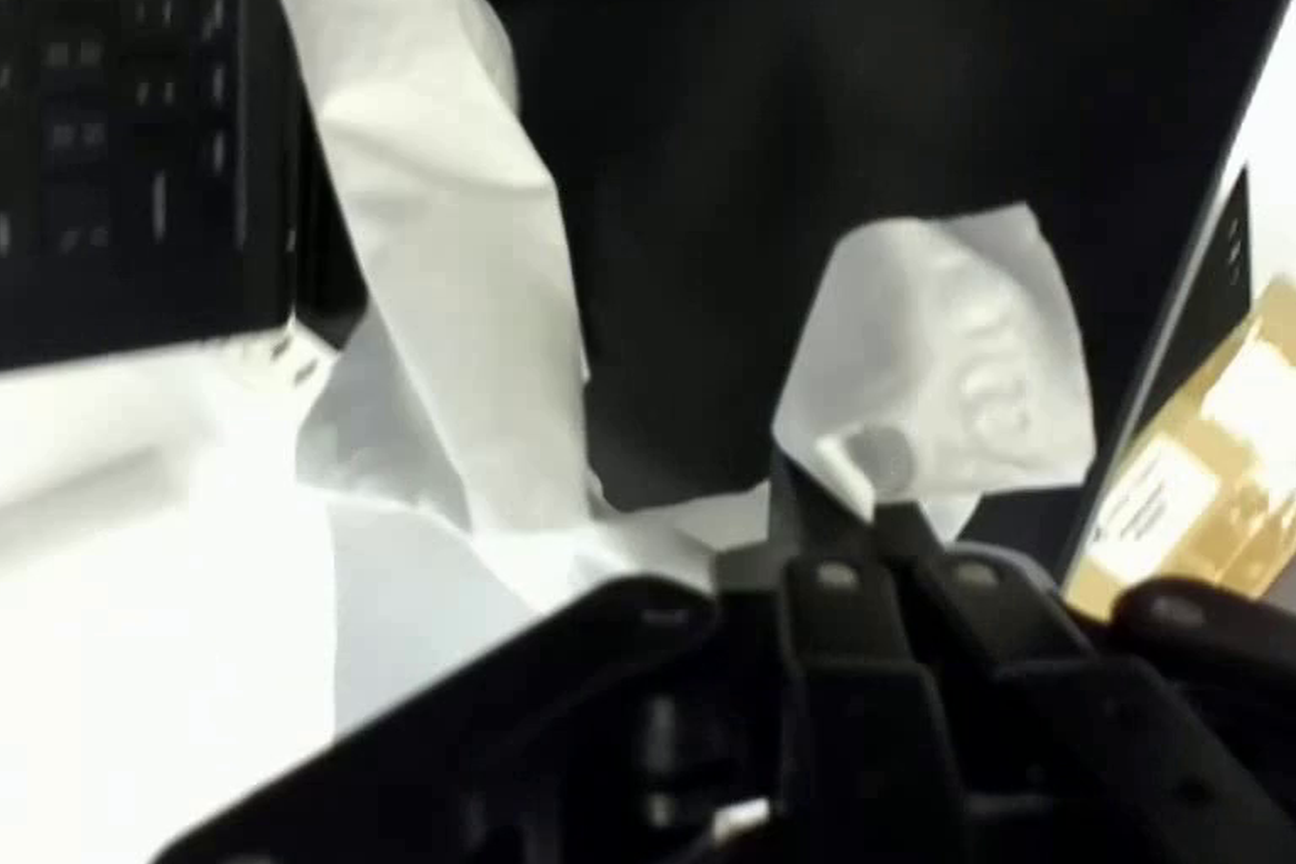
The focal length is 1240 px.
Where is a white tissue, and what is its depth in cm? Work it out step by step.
Pixel: (935, 399)
Edges: (782, 395), (1082, 359)
Span in pixels = sqrt((1082 - 782)^2 + (395 - 359)^2) = 302 px
Actual span ≈ 3.8 cm
Distance = focal length * actual span / span in pixels = 1240 * 3.8 / 302 = 15.6 cm
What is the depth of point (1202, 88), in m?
0.16
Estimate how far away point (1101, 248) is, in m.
0.17
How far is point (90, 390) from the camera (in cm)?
33.5
